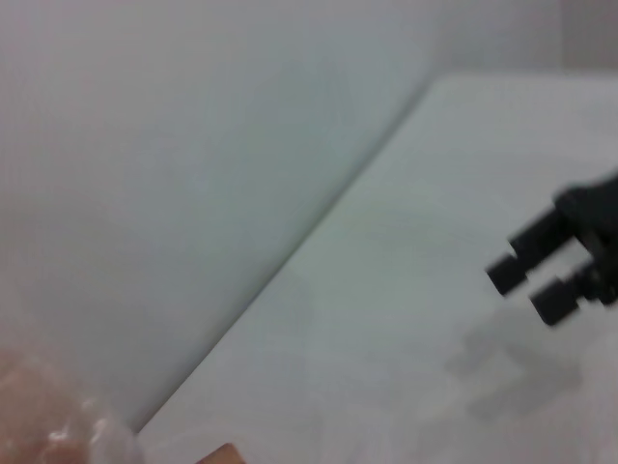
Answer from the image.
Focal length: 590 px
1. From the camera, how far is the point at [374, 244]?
21.0in.
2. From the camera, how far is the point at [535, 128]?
23.7in.
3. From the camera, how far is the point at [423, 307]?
18.2in.
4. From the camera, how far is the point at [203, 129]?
18.0in.
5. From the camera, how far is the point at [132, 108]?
16.1in.
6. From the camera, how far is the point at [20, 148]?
14.2in.
